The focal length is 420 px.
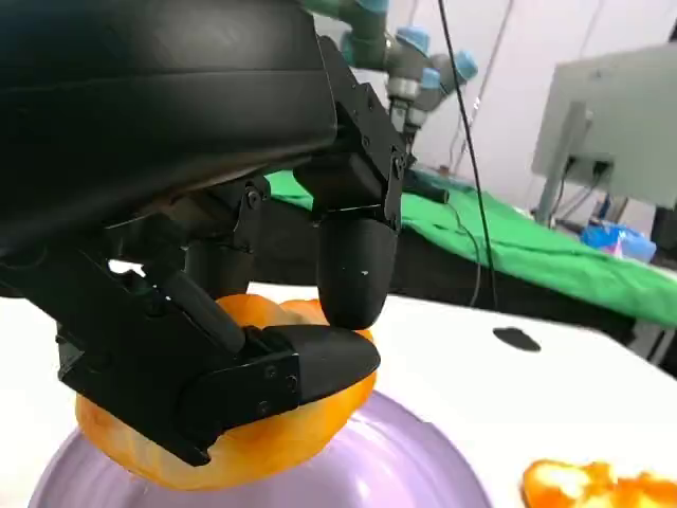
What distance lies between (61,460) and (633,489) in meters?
0.28

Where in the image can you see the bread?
(266, 445)

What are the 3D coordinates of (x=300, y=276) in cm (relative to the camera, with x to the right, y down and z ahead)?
(-5.3, 2.6, 52.1)

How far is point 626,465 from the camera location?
307mm

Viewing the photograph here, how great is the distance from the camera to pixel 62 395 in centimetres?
24.0

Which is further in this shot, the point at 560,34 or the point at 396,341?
the point at 560,34

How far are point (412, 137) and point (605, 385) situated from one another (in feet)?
2.39

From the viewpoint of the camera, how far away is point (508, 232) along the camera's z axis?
66.5 cm

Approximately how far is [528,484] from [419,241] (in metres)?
0.34

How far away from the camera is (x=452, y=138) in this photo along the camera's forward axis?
173.0 cm

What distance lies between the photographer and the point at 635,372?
1.604ft

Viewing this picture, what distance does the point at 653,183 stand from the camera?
34.70 inches

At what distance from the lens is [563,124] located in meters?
1.09

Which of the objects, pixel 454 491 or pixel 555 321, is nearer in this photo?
pixel 454 491

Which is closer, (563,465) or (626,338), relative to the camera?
(563,465)

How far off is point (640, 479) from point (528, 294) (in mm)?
359

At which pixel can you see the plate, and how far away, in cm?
(402,466), 24.0 cm

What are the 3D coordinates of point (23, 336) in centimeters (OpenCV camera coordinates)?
(-22.0, 5.6, 28.4)

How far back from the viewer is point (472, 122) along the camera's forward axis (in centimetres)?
170.4
